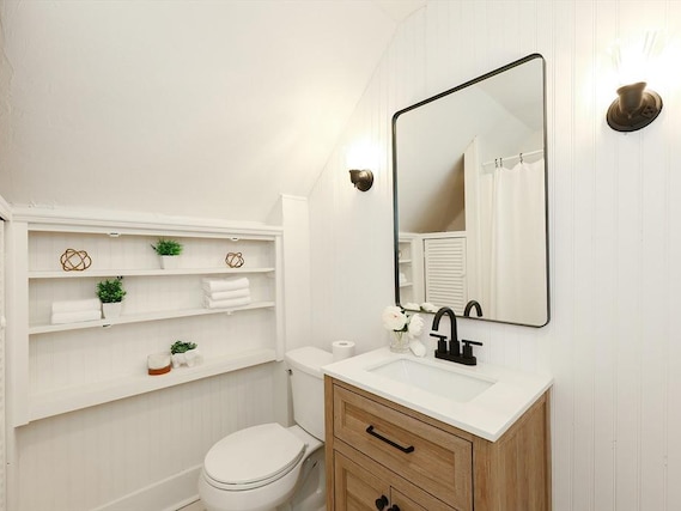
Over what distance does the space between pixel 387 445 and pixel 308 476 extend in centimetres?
84

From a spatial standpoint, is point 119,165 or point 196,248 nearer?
point 119,165

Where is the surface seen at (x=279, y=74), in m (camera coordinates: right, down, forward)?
(-0.29, -0.86, 1.56)

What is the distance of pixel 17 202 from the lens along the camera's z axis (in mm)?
1434

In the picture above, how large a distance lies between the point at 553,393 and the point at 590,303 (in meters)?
0.34

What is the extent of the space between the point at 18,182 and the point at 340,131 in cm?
156

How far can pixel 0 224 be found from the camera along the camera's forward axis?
3.97ft

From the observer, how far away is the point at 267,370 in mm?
2217

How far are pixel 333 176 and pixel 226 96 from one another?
0.75m

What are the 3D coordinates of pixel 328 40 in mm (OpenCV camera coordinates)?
(-58, -1021, 1558)

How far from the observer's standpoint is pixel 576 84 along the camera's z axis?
1.13m

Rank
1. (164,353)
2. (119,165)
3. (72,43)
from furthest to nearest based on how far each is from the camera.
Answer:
(164,353) > (119,165) > (72,43)

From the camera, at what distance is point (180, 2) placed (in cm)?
120

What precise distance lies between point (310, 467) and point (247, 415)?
65 centimetres

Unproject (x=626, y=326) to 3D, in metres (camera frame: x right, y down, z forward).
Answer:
(0.90, 0.22, 1.05)

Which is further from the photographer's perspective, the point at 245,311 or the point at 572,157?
the point at 245,311

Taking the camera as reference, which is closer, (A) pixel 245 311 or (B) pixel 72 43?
(B) pixel 72 43

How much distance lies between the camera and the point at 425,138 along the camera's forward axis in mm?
1571

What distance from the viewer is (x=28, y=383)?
4.46 feet

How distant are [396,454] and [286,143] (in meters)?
1.58

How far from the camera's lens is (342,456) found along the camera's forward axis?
122cm

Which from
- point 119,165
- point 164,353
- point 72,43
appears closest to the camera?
point 72,43

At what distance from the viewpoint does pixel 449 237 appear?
4.80ft
